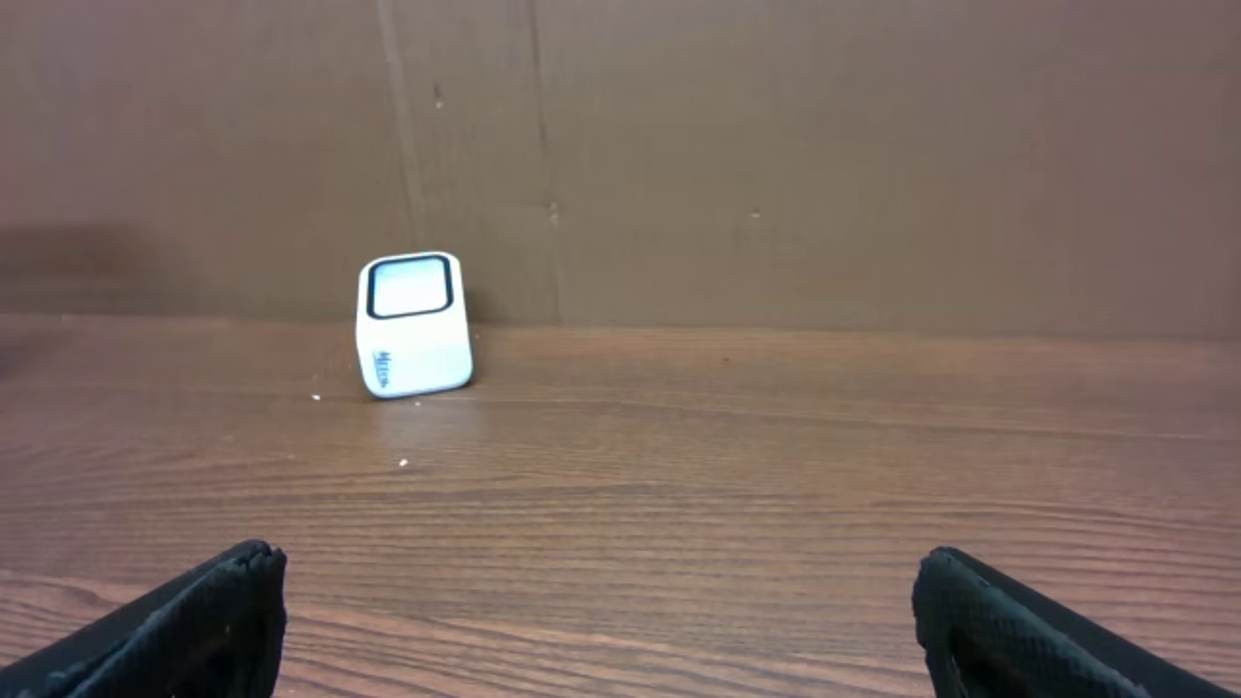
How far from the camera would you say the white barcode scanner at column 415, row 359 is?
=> Approximately 51.4 cm
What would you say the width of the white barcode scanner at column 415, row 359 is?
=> Approximately 8.9 cm
